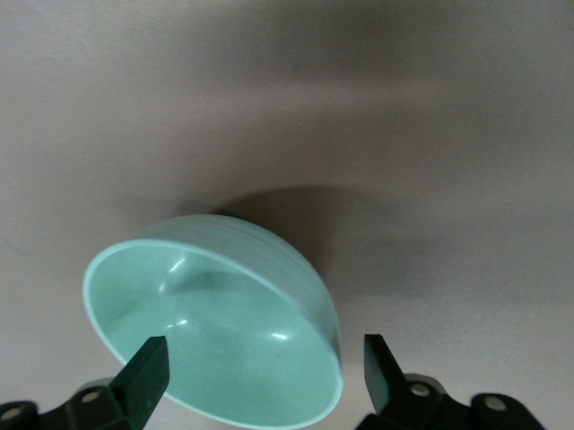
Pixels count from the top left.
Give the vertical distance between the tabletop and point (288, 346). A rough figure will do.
About 17 millimetres
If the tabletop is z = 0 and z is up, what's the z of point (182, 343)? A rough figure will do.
About 27 millimetres
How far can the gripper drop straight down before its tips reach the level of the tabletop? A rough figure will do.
About 46 millimetres
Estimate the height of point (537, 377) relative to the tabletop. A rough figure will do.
About 0 millimetres
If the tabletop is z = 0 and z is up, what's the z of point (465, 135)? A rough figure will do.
About 0 millimetres
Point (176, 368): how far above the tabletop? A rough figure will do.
About 40 millimetres
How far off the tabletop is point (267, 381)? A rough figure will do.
About 33 millimetres
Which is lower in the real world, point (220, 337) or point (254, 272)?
Point (220, 337)
